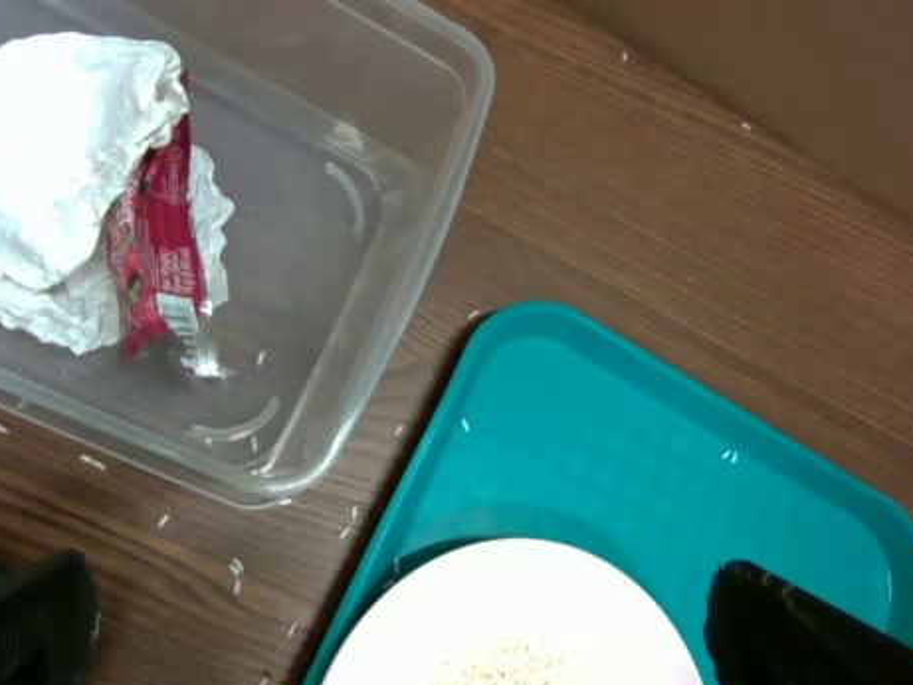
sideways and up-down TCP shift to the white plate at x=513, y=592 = 0.050 meters right and 0.149 meters down
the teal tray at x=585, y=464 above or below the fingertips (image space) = Above
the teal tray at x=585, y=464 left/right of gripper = Right
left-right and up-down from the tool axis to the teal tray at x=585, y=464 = 0.092 meters right and 0.120 meters down
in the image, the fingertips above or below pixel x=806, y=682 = Above
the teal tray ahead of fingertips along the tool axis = 0.199 meters
